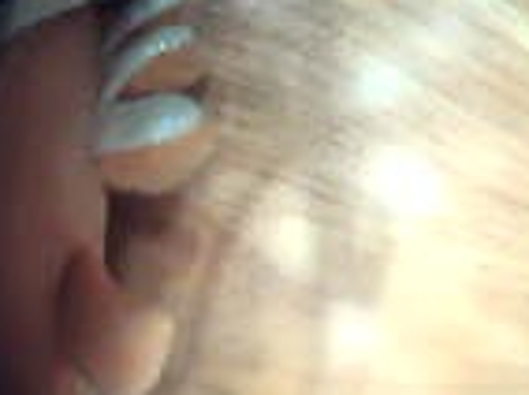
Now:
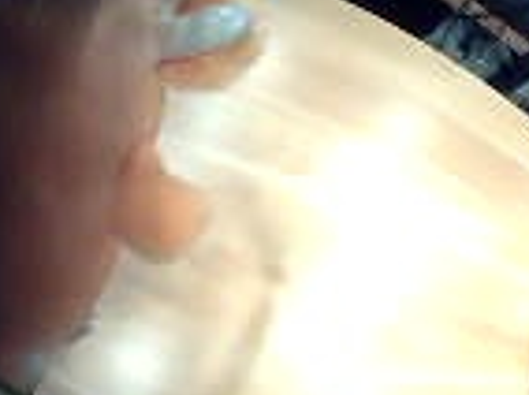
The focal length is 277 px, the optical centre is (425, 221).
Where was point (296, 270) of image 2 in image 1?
[287, 239]
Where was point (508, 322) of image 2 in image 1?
out of view
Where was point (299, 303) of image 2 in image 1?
[308, 359]
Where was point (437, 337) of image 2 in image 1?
out of view
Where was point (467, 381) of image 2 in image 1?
out of view
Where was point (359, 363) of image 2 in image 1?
out of view
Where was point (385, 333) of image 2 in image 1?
out of view
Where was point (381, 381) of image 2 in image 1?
out of view
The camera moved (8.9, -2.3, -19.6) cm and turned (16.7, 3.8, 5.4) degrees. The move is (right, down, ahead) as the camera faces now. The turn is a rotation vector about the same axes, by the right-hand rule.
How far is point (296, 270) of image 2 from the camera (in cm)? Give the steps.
Match in image 1: (287, 239)
Lens distortion: too large to triangulate
Depth by eye ≈ 24.8 cm
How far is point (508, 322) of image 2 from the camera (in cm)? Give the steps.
Match in image 1: out of view, so can't triangulate
Depth by eye ≈ 36.2 cm
